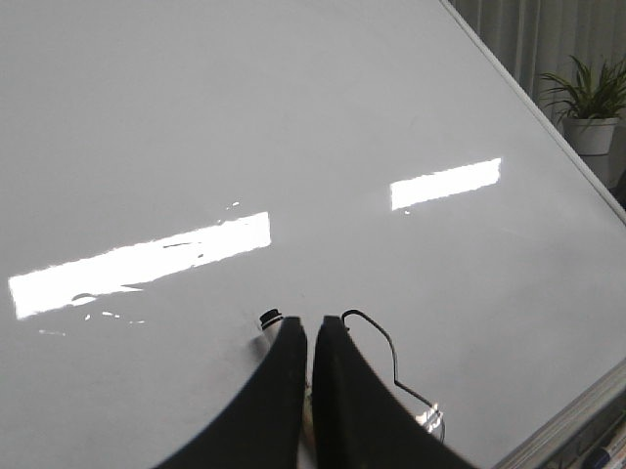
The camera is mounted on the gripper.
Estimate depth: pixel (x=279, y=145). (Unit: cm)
41 centimeters.
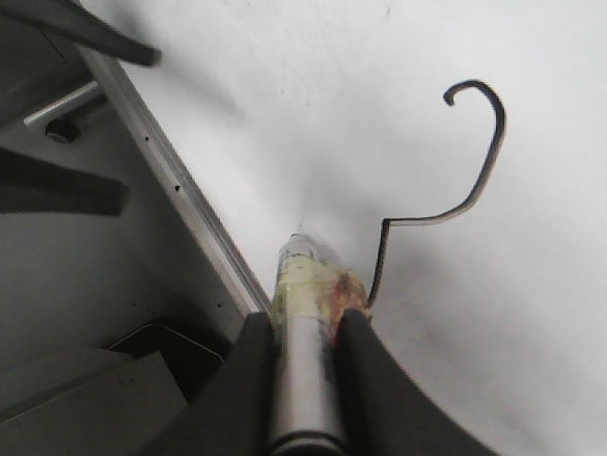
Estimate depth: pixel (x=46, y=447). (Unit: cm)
59 centimeters.
